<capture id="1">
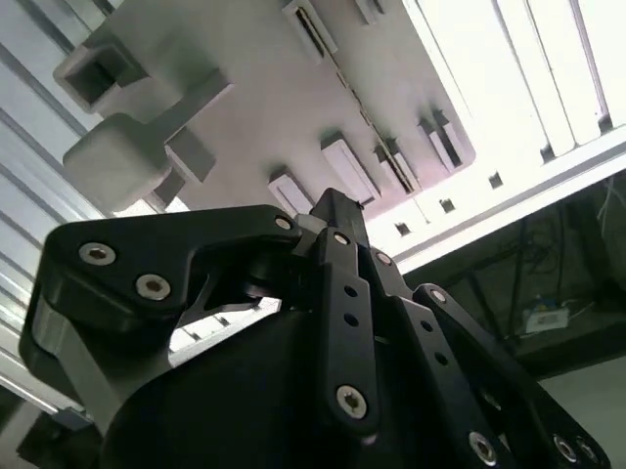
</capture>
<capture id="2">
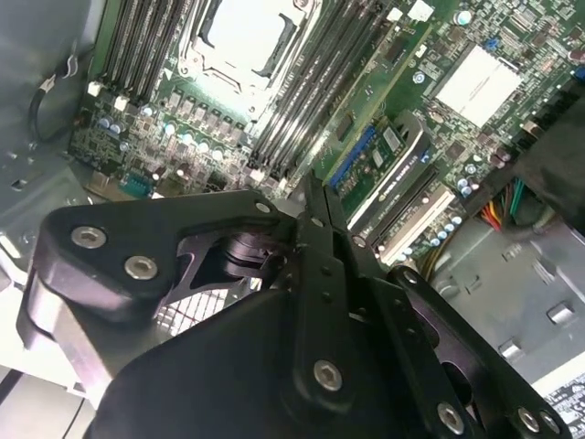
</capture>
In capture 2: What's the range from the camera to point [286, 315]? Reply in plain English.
0.082 meters from the camera.
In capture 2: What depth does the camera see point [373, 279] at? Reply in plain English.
The camera is 0.105 meters from point [373, 279].
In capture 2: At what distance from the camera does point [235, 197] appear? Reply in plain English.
It's 0.116 meters away.
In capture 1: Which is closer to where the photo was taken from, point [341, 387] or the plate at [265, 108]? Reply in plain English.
Point [341, 387] is nearer.
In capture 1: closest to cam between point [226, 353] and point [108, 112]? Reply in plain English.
Point [226, 353] is closer.
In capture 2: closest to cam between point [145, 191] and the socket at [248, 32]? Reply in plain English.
That would be the socket at [248, 32].
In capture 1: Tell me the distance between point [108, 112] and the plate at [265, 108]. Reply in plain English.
My estimate is 0.112 meters.
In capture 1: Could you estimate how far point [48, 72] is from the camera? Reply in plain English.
It's roughly 0.264 meters from the lens.
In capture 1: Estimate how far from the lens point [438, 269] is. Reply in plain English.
About 1.337 meters.
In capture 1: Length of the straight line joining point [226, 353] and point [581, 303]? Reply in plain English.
It's about 1.710 meters.
